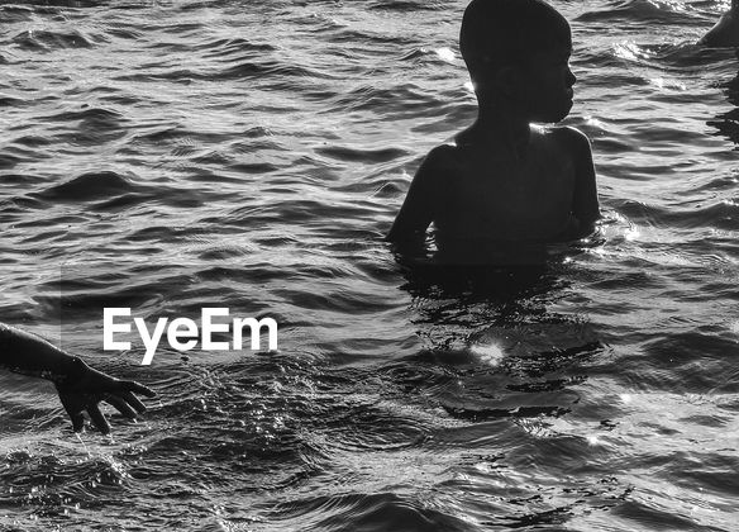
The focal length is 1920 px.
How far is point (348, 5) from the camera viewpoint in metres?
12.3

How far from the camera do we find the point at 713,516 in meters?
5.71

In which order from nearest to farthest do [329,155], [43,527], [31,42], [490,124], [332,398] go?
[43,527] → [332,398] → [490,124] → [329,155] → [31,42]

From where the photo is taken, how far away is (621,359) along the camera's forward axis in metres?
7.04

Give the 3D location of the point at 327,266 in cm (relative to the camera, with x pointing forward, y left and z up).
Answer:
(814, 18, 0)

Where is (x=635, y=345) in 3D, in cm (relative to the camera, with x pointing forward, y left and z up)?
(716, -99, -29)

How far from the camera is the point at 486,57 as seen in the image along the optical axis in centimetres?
779

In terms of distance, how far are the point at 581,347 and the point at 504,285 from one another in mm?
723

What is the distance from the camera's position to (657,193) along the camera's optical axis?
9.01 m

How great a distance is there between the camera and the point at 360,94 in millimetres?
10635

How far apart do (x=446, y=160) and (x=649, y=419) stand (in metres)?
1.88

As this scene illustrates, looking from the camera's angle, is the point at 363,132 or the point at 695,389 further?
the point at 363,132

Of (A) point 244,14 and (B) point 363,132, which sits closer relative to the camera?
(B) point 363,132

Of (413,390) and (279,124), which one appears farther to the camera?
(279,124)

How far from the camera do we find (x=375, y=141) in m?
9.88

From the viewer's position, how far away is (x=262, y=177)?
30.5 feet

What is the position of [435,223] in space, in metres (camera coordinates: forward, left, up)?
(8.15, -0.28, 0.18)

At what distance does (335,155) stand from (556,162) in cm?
176

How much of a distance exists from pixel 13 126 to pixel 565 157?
3218mm

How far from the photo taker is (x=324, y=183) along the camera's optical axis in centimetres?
928

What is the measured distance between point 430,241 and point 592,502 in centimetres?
259

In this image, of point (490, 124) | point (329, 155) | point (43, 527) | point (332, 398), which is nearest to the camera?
point (43, 527)

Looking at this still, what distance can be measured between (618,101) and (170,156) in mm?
2540
